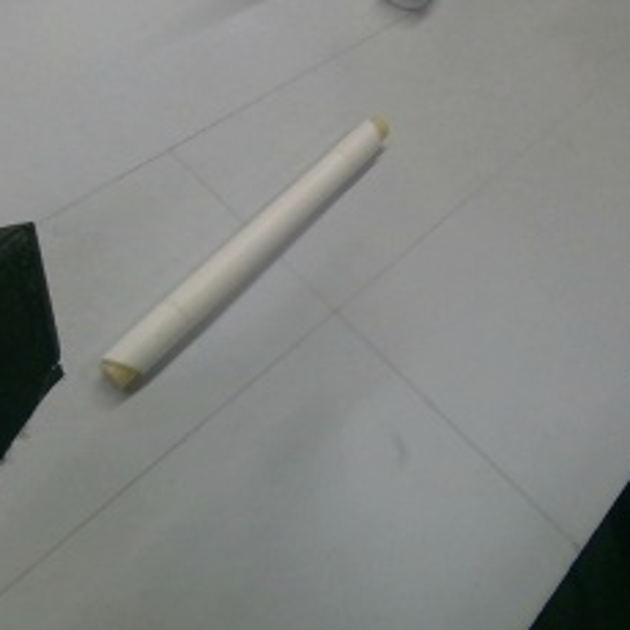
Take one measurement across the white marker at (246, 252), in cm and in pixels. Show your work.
Real span ≈ 1.7 cm
Edge pixels: (233, 238), (264, 272)
Span in the image = sqrt((264 - 233)^2 + (272 - 238)^2) = 46 px
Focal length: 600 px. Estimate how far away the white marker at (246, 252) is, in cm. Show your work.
Distance = focal length * real span / span in the image = 600 * 1.7 / 46 = 22.2 cm
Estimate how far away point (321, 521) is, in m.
0.174
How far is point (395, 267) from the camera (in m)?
0.222
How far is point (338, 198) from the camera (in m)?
0.233
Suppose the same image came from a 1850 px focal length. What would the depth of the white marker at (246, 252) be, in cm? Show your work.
Distance = focal length * real span / span in the image = 1850 * 1.7 / 46 = 68.4 cm
